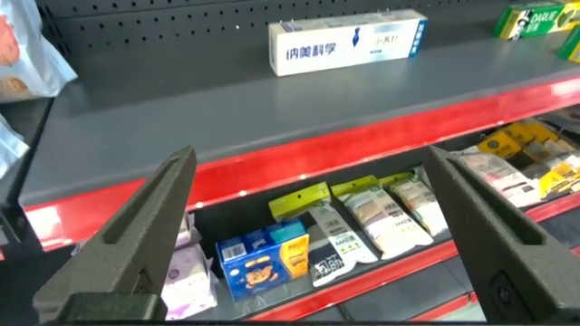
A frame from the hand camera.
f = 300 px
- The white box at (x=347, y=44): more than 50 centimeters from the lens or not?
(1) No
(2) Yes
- 1
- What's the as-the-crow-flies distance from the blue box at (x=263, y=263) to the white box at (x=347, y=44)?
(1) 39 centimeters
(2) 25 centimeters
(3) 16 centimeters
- 1
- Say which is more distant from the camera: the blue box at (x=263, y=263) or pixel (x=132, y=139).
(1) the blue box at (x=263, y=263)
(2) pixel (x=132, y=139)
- 1
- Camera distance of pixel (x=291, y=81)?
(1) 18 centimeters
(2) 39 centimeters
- 2
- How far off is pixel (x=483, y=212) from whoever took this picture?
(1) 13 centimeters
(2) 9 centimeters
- 2
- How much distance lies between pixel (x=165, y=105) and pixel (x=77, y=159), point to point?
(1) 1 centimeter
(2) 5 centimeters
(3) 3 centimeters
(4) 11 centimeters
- 4
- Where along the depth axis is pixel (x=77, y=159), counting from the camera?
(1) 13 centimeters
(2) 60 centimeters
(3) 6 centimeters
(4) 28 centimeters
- 4
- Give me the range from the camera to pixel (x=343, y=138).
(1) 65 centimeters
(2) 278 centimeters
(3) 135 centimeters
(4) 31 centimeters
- 4
